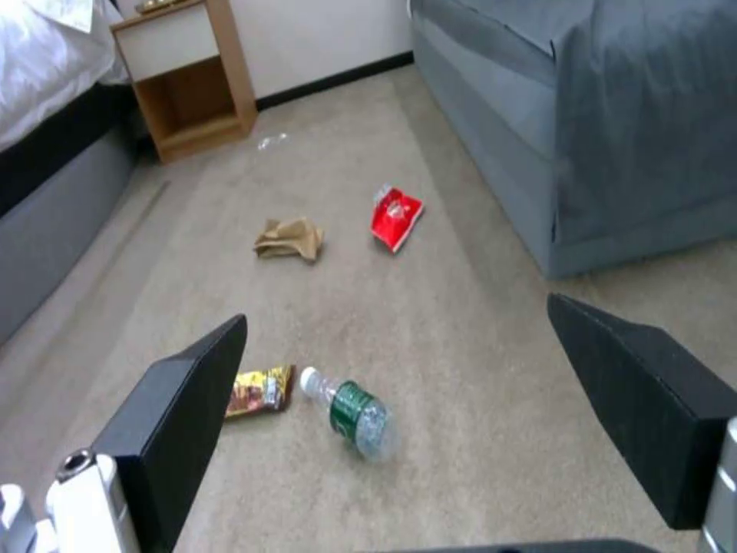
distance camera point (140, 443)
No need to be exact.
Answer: 7 cm
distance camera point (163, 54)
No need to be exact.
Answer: 151 cm
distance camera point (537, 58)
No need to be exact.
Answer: 54 cm
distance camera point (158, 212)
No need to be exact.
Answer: 132 cm
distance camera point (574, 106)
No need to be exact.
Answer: 49 cm
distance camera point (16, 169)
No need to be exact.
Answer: 105 cm
